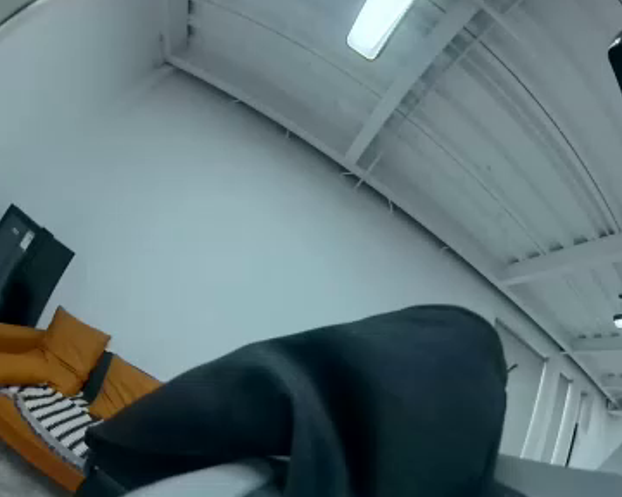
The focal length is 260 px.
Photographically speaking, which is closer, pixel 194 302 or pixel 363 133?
pixel 194 302

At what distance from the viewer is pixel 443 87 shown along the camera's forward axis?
146.6 centimetres

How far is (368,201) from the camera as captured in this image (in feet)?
7.677

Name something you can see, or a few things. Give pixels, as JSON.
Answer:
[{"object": "dark fabric", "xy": [372, 440]}]

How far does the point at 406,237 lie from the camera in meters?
2.329

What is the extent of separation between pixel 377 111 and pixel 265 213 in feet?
3.494

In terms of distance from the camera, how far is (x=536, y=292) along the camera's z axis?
226.4 cm

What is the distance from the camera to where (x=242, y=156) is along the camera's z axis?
7.066ft

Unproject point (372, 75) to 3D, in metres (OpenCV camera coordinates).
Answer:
(0.354, -1.206, 1.672)

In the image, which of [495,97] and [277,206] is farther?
[277,206]

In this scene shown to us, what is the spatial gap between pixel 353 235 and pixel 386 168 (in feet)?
2.194

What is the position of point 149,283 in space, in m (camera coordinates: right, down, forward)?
(-1.067, 0.189, 1.667)

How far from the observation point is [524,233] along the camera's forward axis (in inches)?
73.59

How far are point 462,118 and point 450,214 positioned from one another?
96.5 centimetres

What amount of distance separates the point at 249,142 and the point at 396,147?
118.2cm

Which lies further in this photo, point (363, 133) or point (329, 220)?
point (329, 220)

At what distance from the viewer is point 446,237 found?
222.1 centimetres

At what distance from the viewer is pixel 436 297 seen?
7.256 feet
